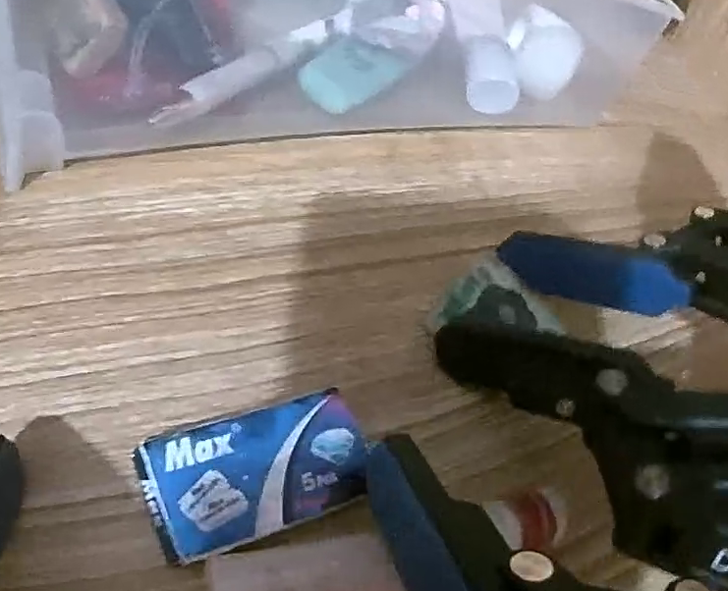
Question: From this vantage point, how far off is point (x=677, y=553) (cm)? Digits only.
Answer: 8.8

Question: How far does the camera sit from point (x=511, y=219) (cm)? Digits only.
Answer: 20.8

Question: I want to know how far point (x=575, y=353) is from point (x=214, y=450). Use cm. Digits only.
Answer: 8.2

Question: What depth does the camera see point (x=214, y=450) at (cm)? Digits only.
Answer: 11.9

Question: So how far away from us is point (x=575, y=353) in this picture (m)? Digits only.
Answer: 0.131

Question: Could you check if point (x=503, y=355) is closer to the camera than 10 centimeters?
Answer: No

